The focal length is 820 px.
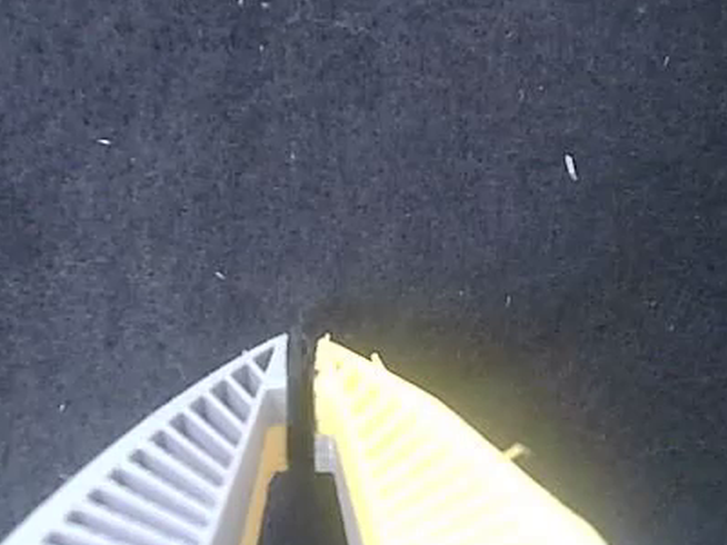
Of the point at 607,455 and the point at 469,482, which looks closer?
the point at 469,482

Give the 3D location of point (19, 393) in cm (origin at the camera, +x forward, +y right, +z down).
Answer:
(13.9, -5.7, 2.0)

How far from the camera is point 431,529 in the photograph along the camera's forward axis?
89 mm

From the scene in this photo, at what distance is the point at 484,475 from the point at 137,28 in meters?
0.095

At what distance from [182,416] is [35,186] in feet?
0.186

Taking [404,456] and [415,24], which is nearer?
[404,456]

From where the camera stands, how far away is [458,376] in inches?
5.43

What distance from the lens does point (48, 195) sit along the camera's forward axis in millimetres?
140

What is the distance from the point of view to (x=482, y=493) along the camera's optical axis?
93 mm

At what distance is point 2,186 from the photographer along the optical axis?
140mm

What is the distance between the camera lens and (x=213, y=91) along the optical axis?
0.140m

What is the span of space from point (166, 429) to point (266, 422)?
0.014m

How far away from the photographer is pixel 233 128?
139 millimetres

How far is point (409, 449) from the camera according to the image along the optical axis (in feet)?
0.333

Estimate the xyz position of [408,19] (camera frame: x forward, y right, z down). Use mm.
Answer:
(139, 8, -43)

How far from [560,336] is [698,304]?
0.024m

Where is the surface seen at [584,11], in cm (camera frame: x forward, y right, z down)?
(13.9, 3.8, -4.5)

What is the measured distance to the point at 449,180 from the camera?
0.455 ft

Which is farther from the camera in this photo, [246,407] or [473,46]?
[473,46]
